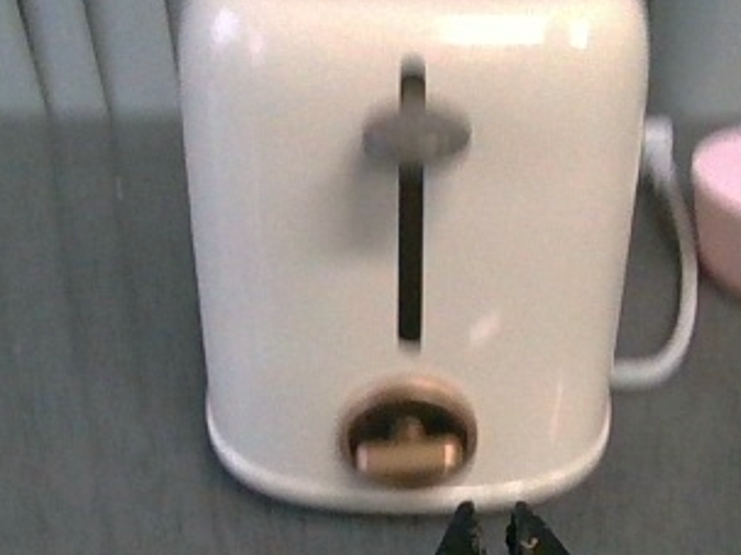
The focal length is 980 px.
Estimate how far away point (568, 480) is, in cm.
29.3
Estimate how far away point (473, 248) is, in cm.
24.3
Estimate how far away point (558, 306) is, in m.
0.26
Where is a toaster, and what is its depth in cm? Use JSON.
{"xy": [416, 113], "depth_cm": 21.1}
